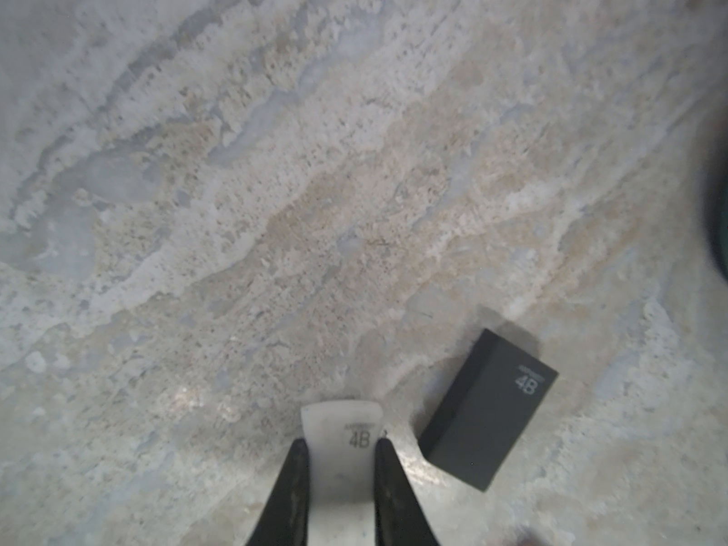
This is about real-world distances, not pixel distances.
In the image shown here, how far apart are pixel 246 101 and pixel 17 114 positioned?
6.3cm

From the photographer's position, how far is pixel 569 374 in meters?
0.112

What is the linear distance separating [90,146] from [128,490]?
0.102 m

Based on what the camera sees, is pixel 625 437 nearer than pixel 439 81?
No

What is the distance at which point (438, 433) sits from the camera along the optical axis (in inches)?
3.93

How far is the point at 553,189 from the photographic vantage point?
0.103 m

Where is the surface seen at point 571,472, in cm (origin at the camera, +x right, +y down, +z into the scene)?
(7.6, 6.9, 11.8)

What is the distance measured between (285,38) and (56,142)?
0.070m

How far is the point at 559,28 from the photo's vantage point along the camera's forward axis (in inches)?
3.83

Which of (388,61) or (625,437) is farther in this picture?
(625,437)

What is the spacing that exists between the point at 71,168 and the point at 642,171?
6.91 inches

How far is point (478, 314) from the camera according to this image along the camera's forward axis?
0.105m

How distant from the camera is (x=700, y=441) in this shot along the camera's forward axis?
0.124 meters

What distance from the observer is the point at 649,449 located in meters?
0.121

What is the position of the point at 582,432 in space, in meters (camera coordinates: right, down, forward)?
(0.079, 0.054, 0.116)

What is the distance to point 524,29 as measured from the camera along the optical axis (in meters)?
0.096

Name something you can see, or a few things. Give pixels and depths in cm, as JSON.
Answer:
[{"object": "desk", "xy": [194, 188], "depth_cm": 8.8}, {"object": "white eraser", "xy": [339, 422], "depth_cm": 8.8}]
